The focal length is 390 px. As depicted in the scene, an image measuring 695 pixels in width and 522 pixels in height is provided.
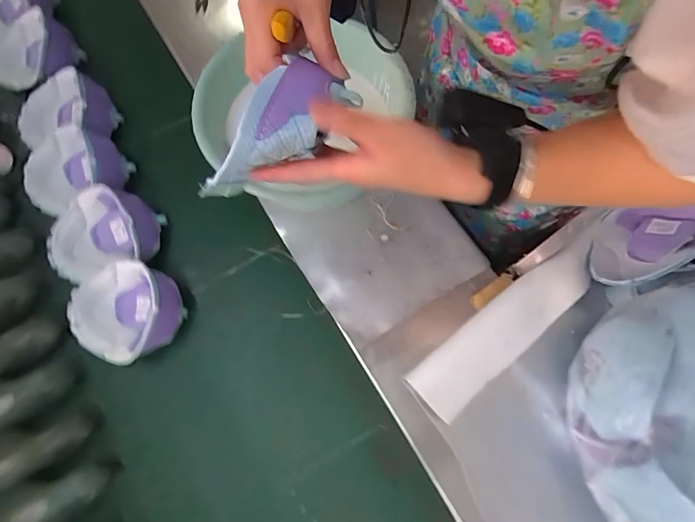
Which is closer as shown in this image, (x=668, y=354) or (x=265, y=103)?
(x=265, y=103)

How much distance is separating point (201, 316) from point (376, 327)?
0.895 ft

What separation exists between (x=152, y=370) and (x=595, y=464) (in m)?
0.59

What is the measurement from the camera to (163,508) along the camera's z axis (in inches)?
20.75

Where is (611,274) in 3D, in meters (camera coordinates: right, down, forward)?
(0.349, 0.018, 0.522)

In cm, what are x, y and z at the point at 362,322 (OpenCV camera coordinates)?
(2.2, 9.0, 57.8)

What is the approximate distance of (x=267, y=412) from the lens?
0.58 m

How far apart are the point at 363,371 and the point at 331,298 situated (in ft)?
0.38

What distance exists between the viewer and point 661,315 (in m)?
0.43

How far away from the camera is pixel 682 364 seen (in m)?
0.39

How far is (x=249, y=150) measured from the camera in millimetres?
289

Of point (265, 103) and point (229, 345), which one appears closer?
point (265, 103)

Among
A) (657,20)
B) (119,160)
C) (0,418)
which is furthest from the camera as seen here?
(119,160)

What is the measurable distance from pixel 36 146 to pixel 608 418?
92.1 centimetres

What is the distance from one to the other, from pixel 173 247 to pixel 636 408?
2.113 feet

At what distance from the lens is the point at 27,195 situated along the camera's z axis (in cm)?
65.9

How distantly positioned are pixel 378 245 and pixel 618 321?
1.069ft

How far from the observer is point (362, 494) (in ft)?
1.77

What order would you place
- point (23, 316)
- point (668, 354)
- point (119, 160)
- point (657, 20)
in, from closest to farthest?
point (657, 20)
point (668, 354)
point (23, 316)
point (119, 160)

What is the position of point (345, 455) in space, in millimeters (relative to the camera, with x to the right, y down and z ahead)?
(-2, 267, 544)

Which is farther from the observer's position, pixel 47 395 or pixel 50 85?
pixel 50 85

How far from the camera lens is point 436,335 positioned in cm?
56.5

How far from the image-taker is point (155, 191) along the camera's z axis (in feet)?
2.23
